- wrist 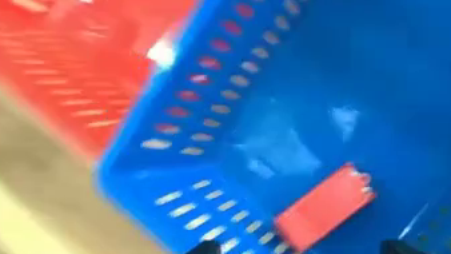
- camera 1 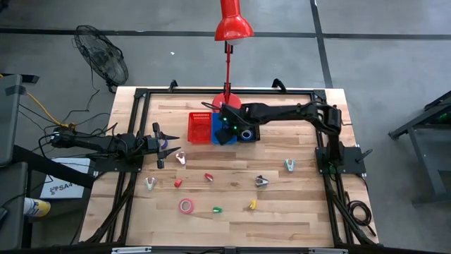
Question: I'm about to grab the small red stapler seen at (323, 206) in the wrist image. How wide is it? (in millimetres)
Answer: ~16mm

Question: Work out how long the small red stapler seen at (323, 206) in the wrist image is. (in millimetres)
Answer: ~40mm

